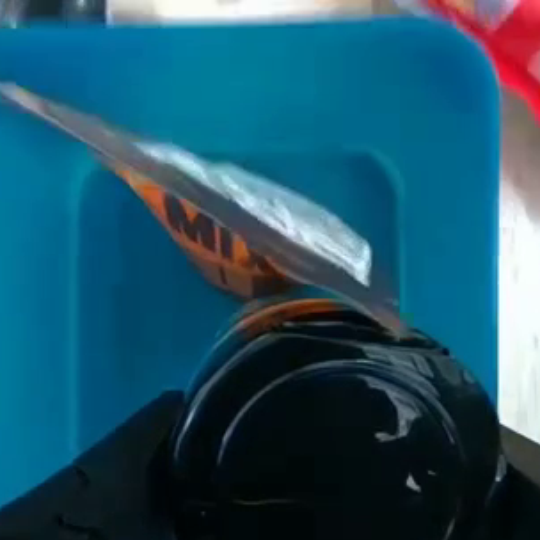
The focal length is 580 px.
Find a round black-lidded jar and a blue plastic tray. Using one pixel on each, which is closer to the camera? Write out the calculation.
Round black-lidded jar: at (336, 468), depth: about 7.2 cm
Blue plastic tray: at (25, 267), depth: about 17.6 cm
Depths: 7.2 < 17.6
Closer to the camera: round black-lidded jar
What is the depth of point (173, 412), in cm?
9.4
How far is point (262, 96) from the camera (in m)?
0.151
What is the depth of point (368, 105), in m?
0.148
